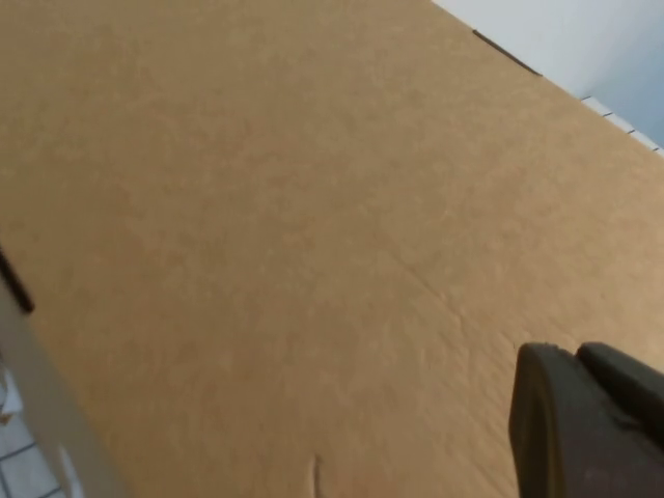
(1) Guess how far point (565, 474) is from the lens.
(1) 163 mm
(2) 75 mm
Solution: (2) 75 mm
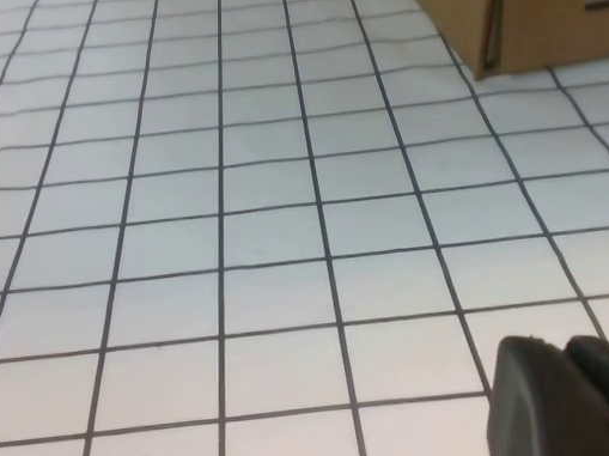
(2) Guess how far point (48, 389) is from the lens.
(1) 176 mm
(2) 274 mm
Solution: (2) 274 mm
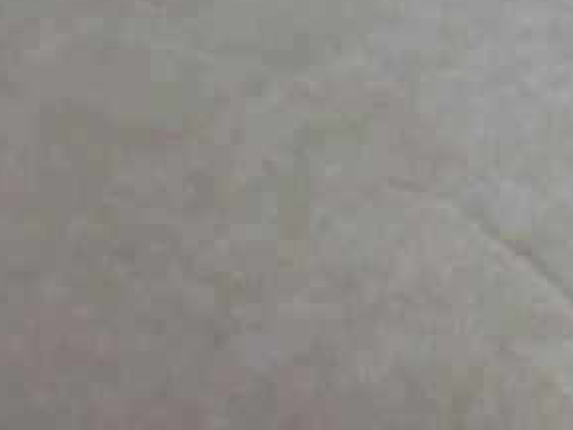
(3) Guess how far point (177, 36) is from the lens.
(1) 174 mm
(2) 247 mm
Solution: (1) 174 mm
